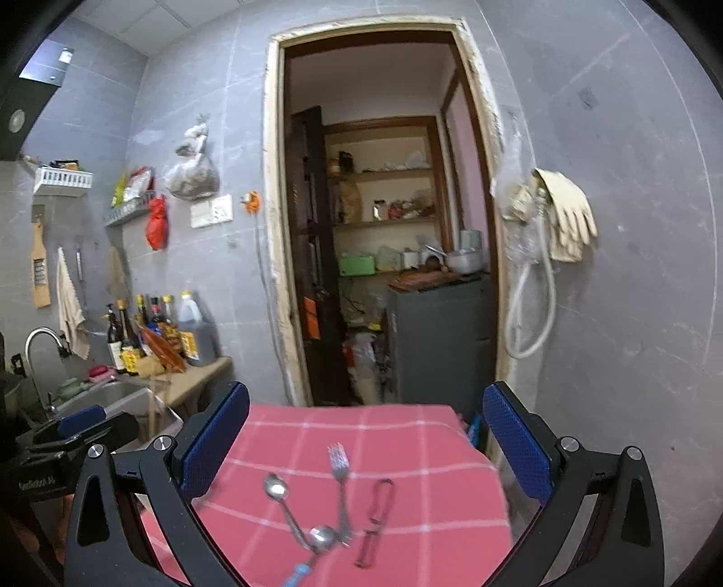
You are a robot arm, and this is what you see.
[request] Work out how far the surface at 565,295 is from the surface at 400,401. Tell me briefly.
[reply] roughly 1.04 metres
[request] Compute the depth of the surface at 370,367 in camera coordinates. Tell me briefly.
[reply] About 1.78 metres from the camera.
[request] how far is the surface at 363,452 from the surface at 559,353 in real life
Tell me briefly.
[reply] Around 0.65 metres, point to point.
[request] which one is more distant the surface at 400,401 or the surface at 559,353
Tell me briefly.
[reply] I'd go with the surface at 400,401.
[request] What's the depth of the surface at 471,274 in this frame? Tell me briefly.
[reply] The depth is 1.23 metres.
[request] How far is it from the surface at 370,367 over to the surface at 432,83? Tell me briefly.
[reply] roughly 2.12 metres
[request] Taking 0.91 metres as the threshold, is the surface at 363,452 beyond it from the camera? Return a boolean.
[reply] False
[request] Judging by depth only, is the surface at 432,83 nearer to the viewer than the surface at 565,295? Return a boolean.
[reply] False
